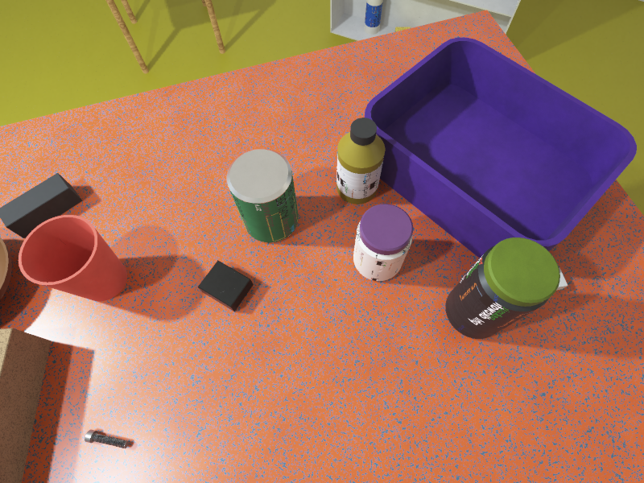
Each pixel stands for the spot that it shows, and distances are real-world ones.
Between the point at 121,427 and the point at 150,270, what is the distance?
0.185m

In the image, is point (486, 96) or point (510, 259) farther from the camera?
point (486, 96)

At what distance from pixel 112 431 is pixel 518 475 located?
435 mm

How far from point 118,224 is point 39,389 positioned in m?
0.218

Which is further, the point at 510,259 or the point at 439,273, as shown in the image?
the point at 439,273

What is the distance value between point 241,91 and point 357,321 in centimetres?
41.6

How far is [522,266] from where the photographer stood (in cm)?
36.1

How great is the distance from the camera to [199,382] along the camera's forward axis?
46.2 centimetres

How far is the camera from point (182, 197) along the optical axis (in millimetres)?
569

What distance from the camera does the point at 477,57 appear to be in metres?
0.587

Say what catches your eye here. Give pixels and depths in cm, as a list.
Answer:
- block (225, 286): 48.7 cm
- jar (382, 241): 42.9 cm
- bolt (105, 439): 43.0 cm
- can (264, 194): 44.0 cm

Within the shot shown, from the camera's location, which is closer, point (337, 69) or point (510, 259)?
point (510, 259)

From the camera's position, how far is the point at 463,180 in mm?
570

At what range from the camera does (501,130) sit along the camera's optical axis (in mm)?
607

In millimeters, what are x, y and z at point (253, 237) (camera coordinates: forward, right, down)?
(530, -89, -6)

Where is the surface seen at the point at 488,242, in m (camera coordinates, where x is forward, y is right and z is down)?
(0.486, 0.200, 0.001)

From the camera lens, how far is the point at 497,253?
368 millimetres

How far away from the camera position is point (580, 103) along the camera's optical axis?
52.3 cm
